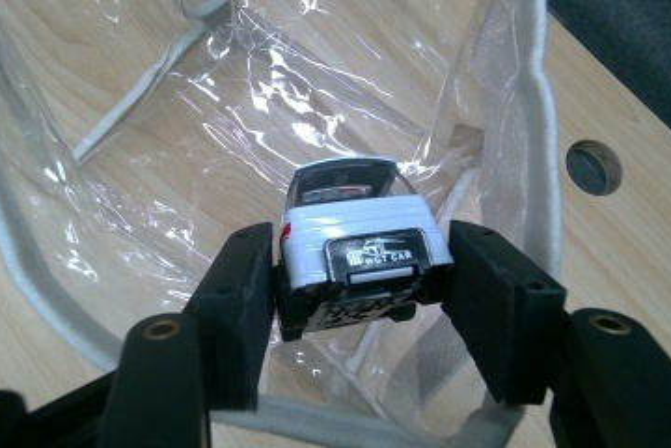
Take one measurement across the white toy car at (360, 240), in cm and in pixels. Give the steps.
Real size ~ 3.7 cm
Opposite edges: (280, 255), (437, 227)
Apparent size = sqrt((437 - 280)**2 + (255 - 227)**2) = 159 px
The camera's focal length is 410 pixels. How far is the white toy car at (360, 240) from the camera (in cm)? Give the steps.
Depth = focal length * real size / apparent size = 410 * 3.7 / 159 = 9.5 cm
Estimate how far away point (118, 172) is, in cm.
28.4
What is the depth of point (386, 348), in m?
0.274
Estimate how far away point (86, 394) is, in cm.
6.1
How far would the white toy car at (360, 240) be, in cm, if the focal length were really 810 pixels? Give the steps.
Depth = focal length * real size / apparent size = 810 * 3.7 / 159 = 18.8 cm
